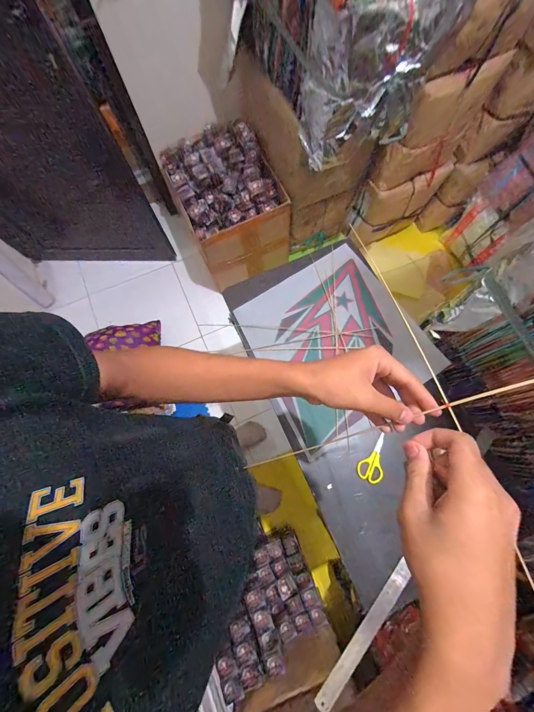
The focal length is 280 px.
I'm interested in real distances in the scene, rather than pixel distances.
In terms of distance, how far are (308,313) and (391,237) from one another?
1241 millimetres

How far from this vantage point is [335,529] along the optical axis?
59.2 cm

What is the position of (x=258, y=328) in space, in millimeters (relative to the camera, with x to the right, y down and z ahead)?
(-23, -72, 732)

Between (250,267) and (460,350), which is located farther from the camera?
(250,267)

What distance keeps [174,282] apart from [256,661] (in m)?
1.718

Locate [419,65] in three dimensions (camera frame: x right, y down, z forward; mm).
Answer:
(408, -778, 749)

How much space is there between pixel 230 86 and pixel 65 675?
5.151 feet

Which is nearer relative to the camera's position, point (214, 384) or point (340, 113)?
point (214, 384)

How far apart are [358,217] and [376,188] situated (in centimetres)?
15.5

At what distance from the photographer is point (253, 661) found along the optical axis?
869 millimetres

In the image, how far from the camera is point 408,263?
1534 millimetres

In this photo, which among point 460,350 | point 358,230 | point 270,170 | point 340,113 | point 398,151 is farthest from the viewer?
point 358,230

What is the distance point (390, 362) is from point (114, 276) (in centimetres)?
178.8

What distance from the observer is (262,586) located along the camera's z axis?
100.5cm

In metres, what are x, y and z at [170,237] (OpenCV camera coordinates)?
(-0.620, -0.766, 1.802)

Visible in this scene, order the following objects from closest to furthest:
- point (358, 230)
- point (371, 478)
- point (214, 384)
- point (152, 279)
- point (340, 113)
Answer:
point (214, 384), point (371, 478), point (340, 113), point (358, 230), point (152, 279)

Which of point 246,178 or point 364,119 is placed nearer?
point 364,119

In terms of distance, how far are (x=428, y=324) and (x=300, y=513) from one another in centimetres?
103.6

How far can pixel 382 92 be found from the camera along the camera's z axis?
783 mm

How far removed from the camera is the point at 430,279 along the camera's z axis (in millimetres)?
1482

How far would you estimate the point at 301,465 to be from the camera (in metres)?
0.623

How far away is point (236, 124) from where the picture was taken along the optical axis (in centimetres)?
123.6

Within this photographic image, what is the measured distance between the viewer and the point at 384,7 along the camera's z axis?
2.033ft
